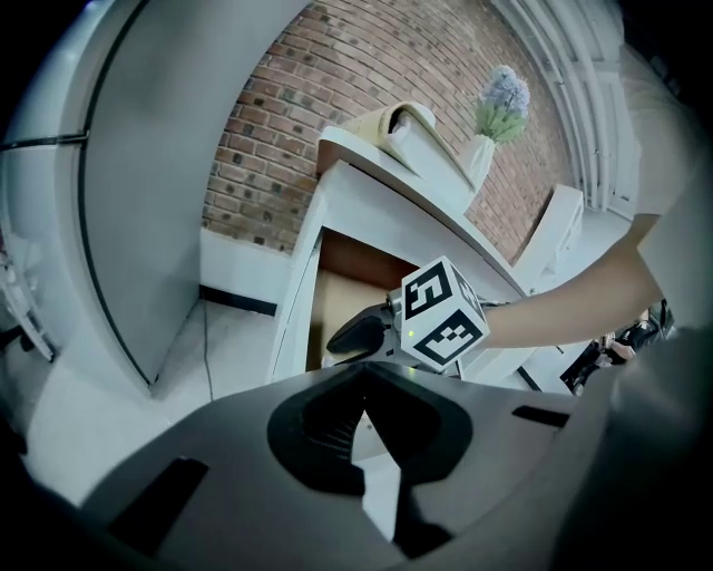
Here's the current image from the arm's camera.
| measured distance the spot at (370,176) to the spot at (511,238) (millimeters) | 1540 |
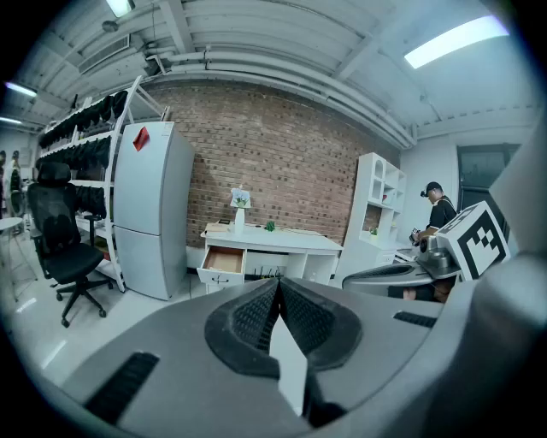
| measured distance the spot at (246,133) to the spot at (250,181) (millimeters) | 532 |
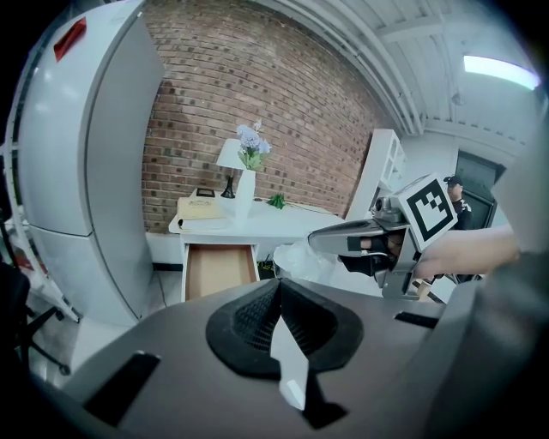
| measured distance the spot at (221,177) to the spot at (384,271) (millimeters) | 955 |
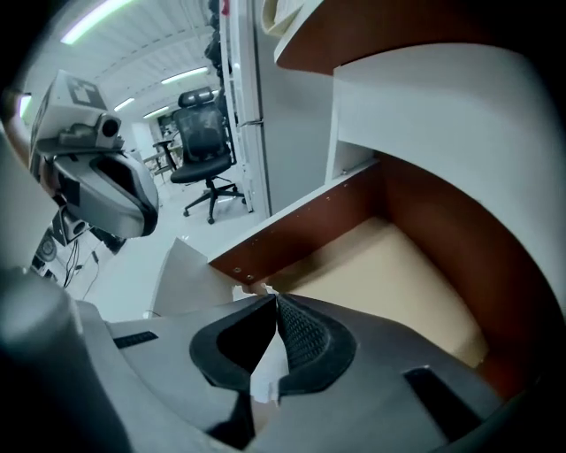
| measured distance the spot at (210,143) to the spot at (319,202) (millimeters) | 1359 |
